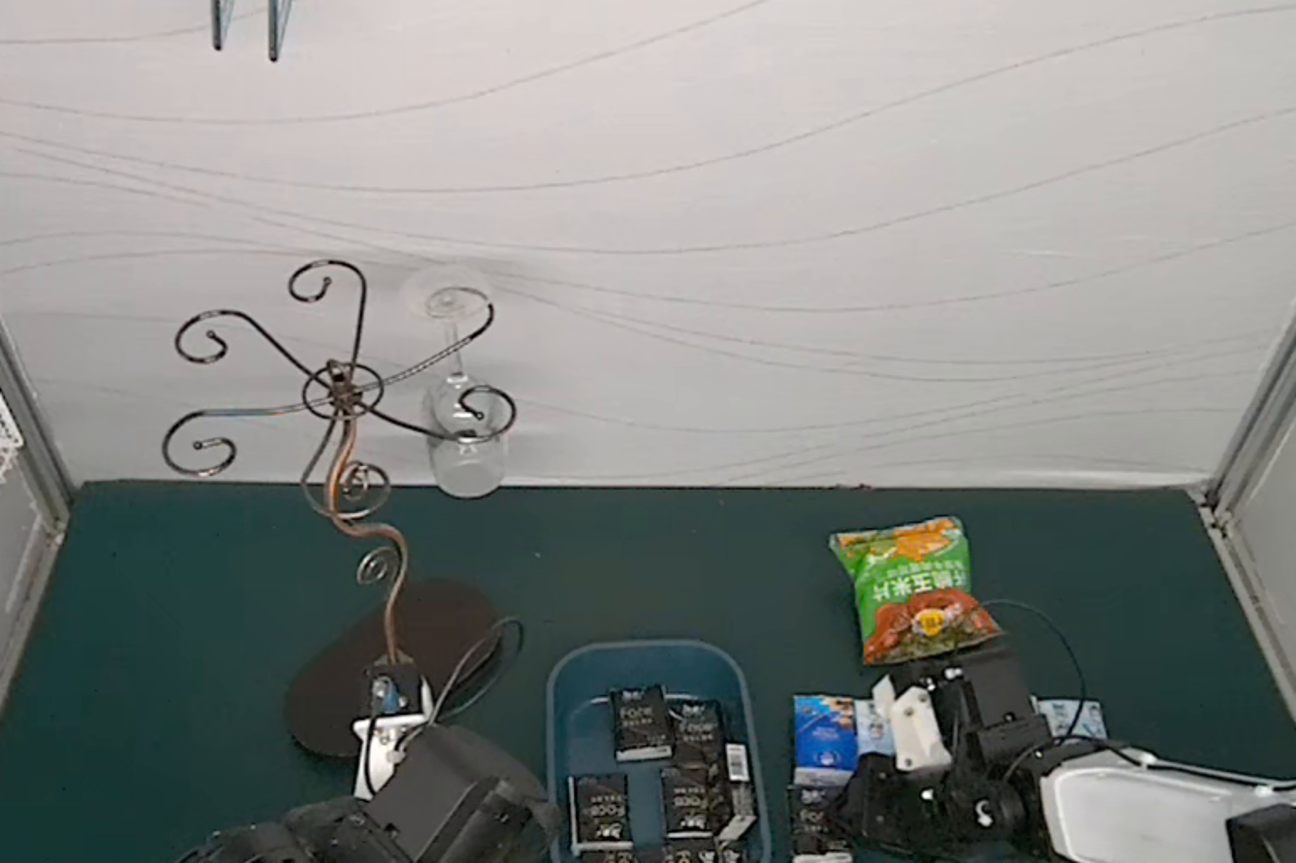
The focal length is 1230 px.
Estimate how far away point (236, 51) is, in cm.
75.7
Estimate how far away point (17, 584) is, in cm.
120.8
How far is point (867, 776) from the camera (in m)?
0.890
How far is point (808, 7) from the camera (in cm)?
89.8
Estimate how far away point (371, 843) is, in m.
0.551
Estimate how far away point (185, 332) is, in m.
0.879
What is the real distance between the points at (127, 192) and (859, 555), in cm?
70.3
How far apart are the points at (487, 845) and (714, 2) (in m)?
0.659
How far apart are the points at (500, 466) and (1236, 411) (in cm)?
74.5
